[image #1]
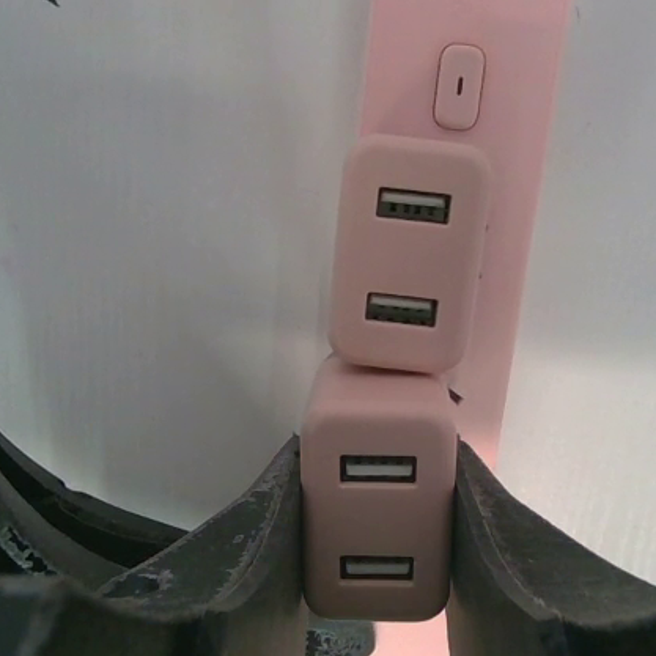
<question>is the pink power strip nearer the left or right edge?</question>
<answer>Right.</answer>
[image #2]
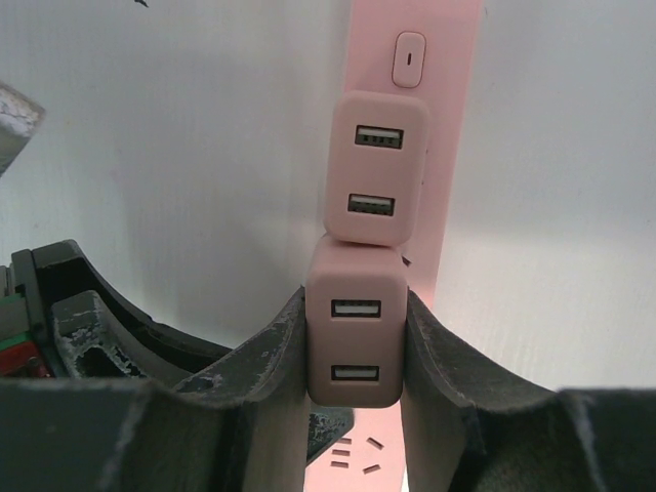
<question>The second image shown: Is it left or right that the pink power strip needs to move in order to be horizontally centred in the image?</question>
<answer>Left.</answer>
